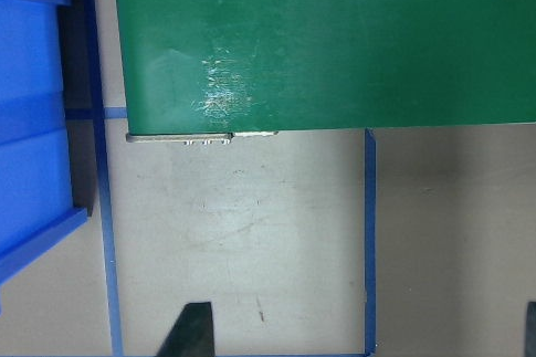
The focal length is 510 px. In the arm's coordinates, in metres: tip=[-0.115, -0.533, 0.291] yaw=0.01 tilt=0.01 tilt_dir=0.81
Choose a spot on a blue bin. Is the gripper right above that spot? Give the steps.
Blue bin: pixel (28, 213)
Where the gripper would land: (349, 156)
Error right in the picture ≈ -0.247 m
Error up in the picture ≈ -0.028 m
Picture right, in the arm's axes = (cos(yaw), sin(yaw)) = (cos(0.01), sin(0.01)) = (1.000, 0.010)
Picture up, in the arm's axes = (-sin(yaw), cos(yaw)) = (-0.010, 1.000)
Move = error right · picture right + error up · picture up = -0.247 · (1.000, 0.010) + (-0.028) · (-0.010, 1.000) = (-0.247, -0.030) m
New position = tip + move = (-0.115, -0.533) + (-0.247, -0.030) = (-0.362, -0.563) m
Length of the move = √((-0.247)² + (-0.030)²) = 0.249 m
Lined up (within 0.02 m)? 0.249 ≥ 0.02, so no
